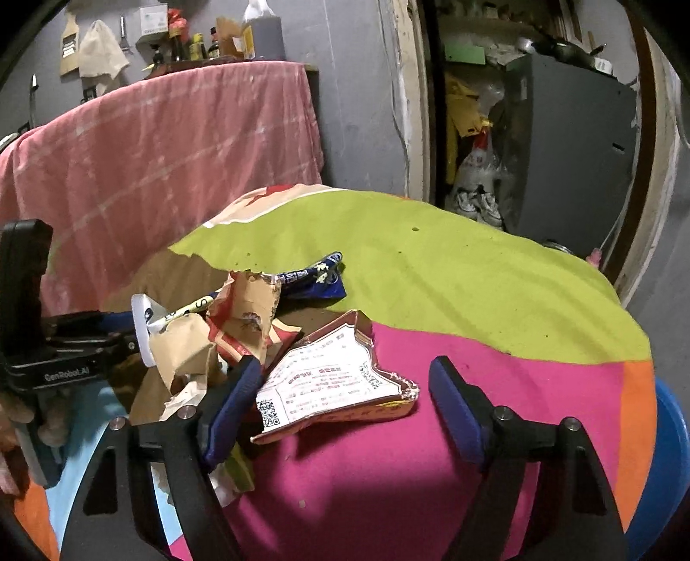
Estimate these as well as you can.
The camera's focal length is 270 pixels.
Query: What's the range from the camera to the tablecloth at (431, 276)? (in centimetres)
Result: 17.6 cm
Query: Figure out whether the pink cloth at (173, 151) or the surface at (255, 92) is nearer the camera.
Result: the pink cloth at (173, 151)
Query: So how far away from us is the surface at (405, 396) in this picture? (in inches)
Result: 3.9 in
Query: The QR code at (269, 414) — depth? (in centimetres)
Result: 8.9 cm
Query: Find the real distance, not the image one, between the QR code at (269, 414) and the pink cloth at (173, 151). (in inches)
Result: 14.3 in
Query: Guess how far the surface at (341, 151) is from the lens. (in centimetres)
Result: 62.9 cm
